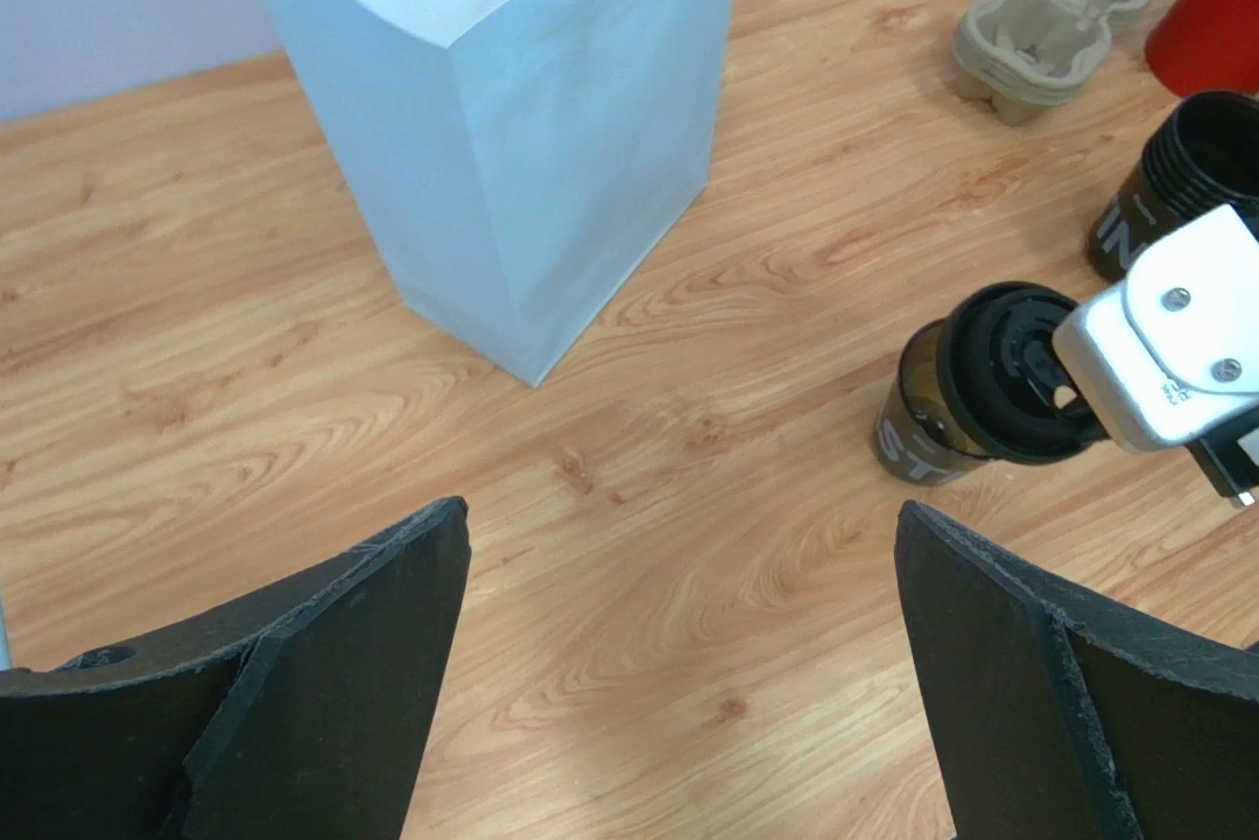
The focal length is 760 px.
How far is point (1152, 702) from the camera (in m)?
0.068
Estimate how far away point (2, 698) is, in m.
0.048
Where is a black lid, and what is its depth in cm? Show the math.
Pixel: (1004, 375)
Edge pixels: (998, 283), (1027, 463)
Size in the image = sqrt((1027 - 998)^2 + (463 - 283)^2) = 182 px
True size: about 8.5 cm
Distance from the camera = focal length * true size / size in the image = 760 * 8.5 / 182 = 35.5 cm
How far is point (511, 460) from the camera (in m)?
0.479
